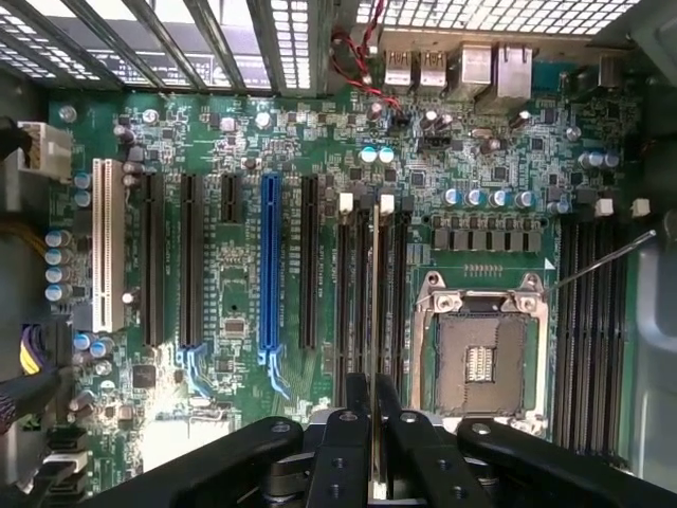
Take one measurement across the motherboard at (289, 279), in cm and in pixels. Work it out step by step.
Real size ≈ 27.2 cm
Endpoints: (47, 295), (560, 263)
Size in the image = √((560 − 47)² + (295 − 263)²) = 514 px
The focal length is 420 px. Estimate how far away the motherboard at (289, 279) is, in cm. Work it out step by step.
Depth = focal length × real size / size in the image = 420 × 27.2 / 514 = 22.2 cm
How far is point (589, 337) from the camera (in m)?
0.231
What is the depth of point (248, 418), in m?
0.225
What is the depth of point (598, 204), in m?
0.215
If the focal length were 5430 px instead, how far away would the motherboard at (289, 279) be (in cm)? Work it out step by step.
Depth = focal length × real size / size in the image = 5430 × 27.2 / 514 = 287.3 cm
